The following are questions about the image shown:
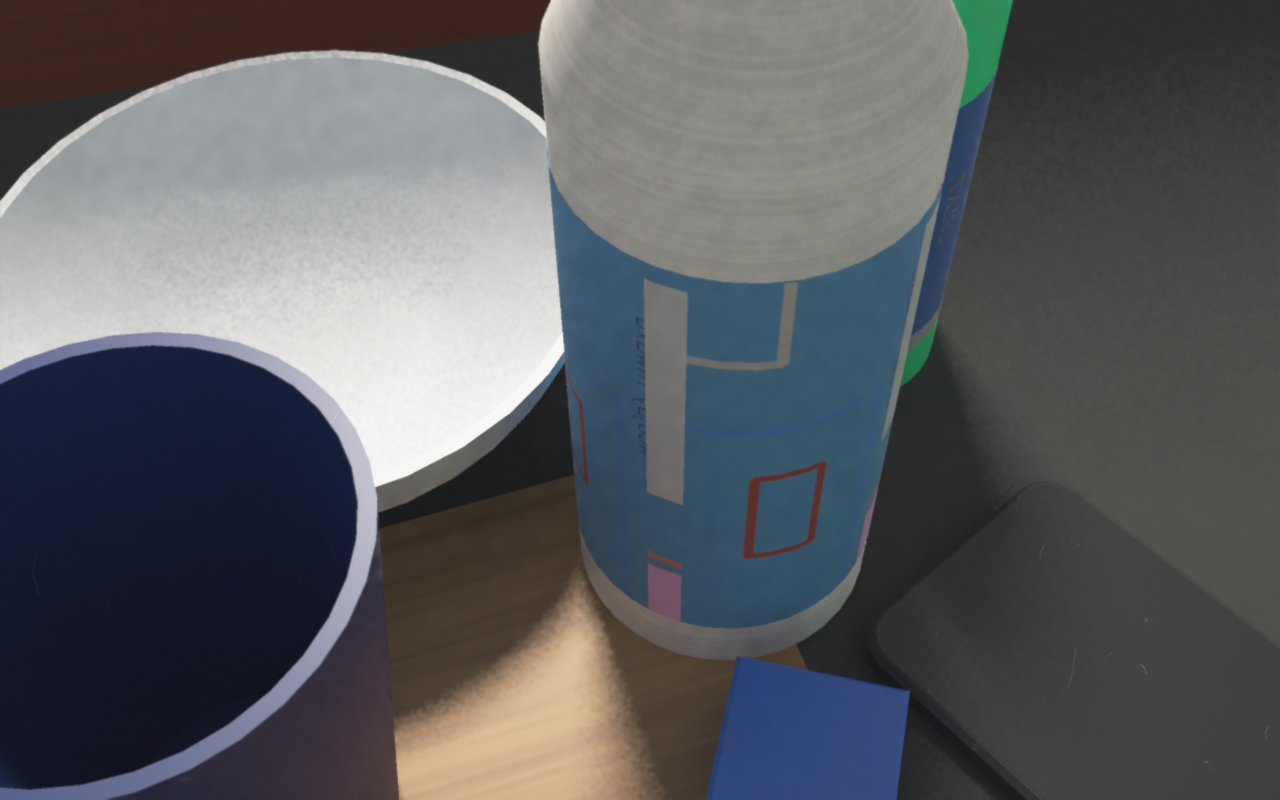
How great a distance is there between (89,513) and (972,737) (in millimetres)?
188

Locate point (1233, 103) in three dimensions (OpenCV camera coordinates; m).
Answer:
(0.190, -0.095, 0.446)

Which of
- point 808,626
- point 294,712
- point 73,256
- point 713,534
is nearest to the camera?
point 294,712

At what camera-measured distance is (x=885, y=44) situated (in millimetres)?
203

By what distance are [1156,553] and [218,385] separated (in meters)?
0.220

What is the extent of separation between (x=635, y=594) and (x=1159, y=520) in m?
0.136

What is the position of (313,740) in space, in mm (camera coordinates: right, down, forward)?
(-50, 53, 215)

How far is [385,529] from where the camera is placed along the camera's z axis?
346 millimetres

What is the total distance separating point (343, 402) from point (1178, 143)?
26.7 cm

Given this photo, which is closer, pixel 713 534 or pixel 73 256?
pixel 713 534

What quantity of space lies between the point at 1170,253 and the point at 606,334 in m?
0.226

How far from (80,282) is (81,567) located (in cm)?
12.5

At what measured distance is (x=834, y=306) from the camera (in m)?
0.231

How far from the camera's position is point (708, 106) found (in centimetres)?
20.2

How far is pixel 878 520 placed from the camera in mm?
349

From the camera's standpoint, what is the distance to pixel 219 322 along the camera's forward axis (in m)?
0.383

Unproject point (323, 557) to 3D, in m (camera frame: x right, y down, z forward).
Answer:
(-0.061, 0.030, 0.266)

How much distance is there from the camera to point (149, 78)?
2.063ft

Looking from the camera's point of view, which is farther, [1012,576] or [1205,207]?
[1205,207]

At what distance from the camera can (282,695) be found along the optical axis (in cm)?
19.8

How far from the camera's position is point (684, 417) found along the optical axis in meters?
0.253

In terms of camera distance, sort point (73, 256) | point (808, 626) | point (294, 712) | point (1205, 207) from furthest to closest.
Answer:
point (1205, 207) → point (73, 256) → point (808, 626) → point (294, 712)

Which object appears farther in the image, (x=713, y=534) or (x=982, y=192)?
(x=982, y=192)
